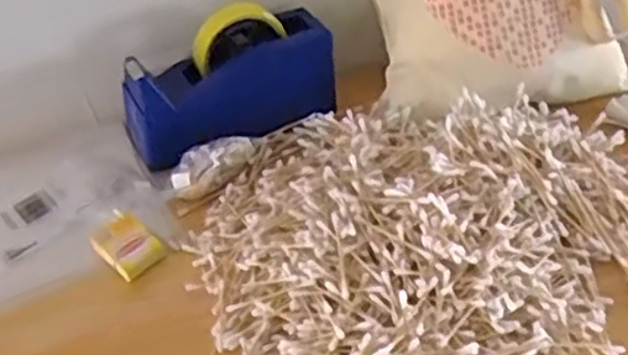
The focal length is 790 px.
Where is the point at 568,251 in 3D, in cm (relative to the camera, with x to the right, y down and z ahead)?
(20.9, 6.1, 64.7)

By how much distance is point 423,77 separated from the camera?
77.1 cm

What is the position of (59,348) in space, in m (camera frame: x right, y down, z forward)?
(-0.198, 0.133, 0.611)

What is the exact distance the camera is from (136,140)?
752 millimetres

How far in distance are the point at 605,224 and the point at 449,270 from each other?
16.9 cm

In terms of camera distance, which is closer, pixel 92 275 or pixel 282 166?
pixel 92 275

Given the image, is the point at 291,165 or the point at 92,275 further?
the point at 291,165

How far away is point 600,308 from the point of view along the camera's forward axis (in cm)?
60.2

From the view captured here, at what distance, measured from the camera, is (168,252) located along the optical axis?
0.669m

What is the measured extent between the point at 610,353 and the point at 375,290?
0.585 ft

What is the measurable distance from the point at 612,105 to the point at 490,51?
0.154 metres

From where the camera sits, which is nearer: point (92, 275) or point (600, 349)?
point (600, 349)

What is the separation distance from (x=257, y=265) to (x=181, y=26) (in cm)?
27.7

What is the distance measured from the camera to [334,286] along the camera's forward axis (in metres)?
0.598

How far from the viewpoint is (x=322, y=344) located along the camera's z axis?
572mm

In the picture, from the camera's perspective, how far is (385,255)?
2.015 ft

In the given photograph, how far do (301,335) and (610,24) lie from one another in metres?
0.466

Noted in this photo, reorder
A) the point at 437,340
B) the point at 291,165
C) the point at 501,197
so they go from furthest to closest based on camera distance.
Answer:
the point at 291,165
the point at 501,197
the point at 437,340

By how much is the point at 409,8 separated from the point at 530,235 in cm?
25.9

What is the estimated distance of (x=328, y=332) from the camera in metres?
0.579

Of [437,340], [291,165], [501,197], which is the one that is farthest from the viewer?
[291,165]

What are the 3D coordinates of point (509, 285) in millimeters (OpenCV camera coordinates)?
(150, 82, 601)

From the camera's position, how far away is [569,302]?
0.614 m
